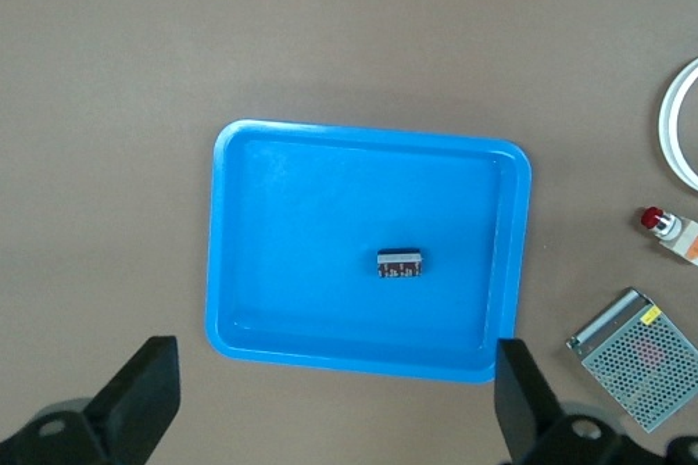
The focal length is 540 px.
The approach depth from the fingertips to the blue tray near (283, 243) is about 43.4 centimeters.
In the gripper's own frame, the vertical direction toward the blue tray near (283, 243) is down.
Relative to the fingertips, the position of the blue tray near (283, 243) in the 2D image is higher.
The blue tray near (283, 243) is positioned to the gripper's left.
